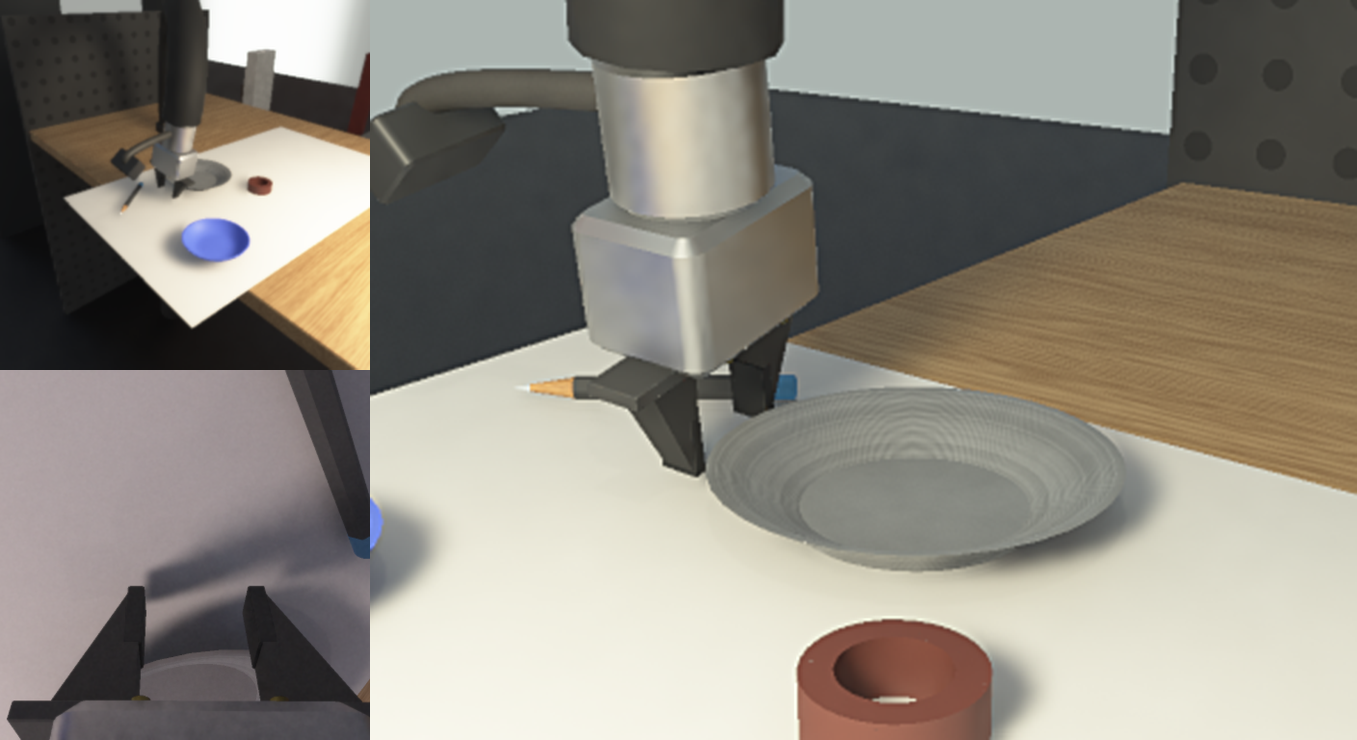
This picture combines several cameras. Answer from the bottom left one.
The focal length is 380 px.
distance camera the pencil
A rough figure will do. 11 cm.
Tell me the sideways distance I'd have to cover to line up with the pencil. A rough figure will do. Right 4 cm.
